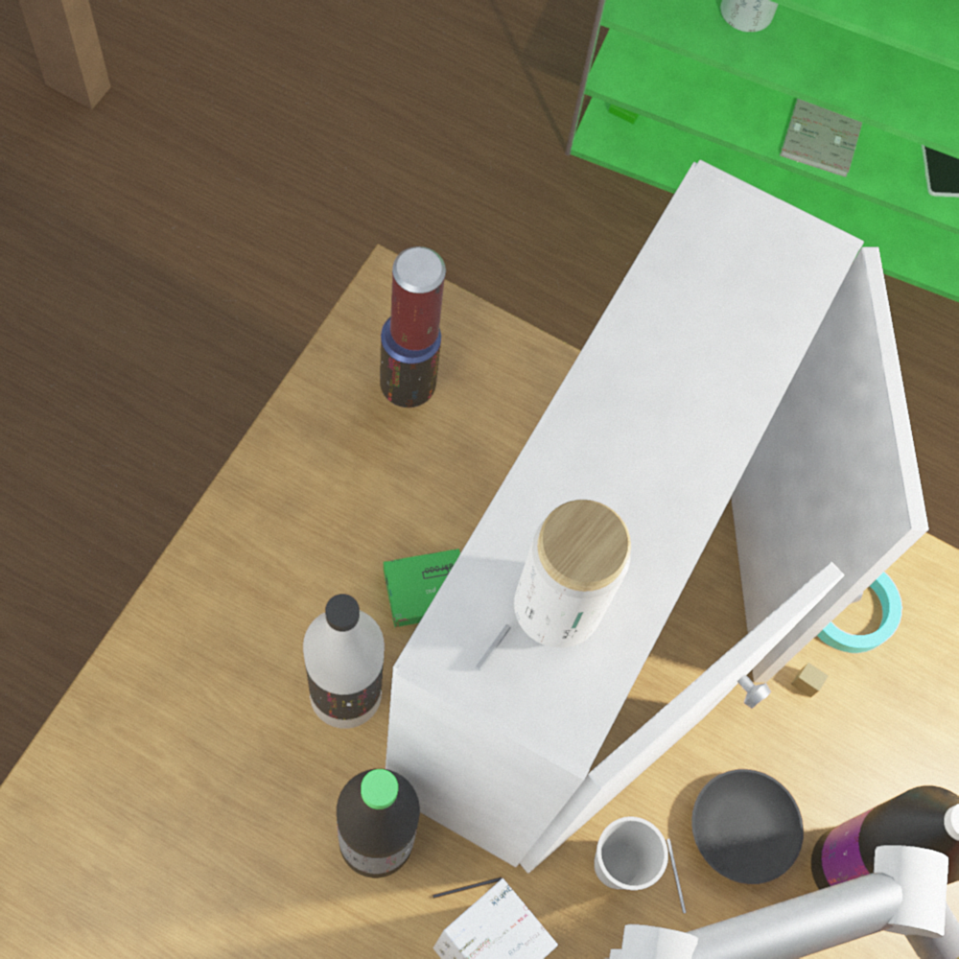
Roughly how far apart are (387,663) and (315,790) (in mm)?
154

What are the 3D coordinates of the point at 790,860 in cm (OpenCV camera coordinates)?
(32.0, 39.2, 146.6)

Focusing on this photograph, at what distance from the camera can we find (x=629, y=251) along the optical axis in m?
2.595

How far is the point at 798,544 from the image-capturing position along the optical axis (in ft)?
4.573

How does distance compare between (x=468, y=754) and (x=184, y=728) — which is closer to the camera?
(x=468, y=754)

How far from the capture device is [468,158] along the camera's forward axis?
264.4 centimetres

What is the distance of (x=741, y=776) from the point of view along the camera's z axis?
1500mm

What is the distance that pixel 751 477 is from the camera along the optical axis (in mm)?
1554

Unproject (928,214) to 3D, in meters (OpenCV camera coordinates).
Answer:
(0.768, -0.453, 2.441)

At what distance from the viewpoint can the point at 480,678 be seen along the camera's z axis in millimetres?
1041

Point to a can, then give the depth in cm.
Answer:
[408, 371], 156.2 cm

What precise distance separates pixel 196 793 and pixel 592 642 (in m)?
0.592

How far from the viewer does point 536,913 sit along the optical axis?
1449mm

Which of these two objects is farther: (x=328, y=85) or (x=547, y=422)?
(x=328, y=85)

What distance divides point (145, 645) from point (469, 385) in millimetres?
473

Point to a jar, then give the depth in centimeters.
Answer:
(572, 573), 92.2 centimeters

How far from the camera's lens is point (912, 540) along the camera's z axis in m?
1.136

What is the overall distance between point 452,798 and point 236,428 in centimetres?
120.6
